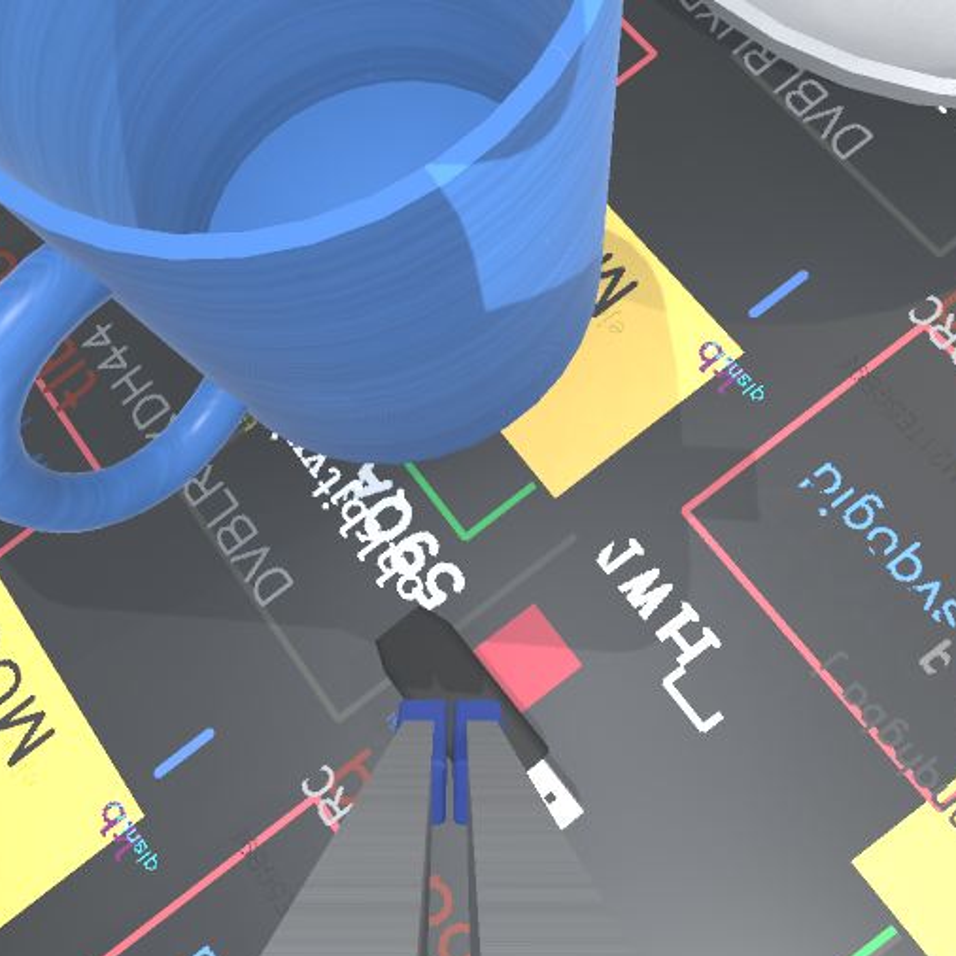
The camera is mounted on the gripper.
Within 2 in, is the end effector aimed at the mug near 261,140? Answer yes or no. no
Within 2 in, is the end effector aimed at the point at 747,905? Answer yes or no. no
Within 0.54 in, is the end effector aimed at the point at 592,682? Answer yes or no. no
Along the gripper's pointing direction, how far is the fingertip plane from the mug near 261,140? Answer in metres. 0.070 m
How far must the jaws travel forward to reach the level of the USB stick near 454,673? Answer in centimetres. 1.9 cm
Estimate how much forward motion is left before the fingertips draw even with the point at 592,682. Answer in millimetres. 23 mm
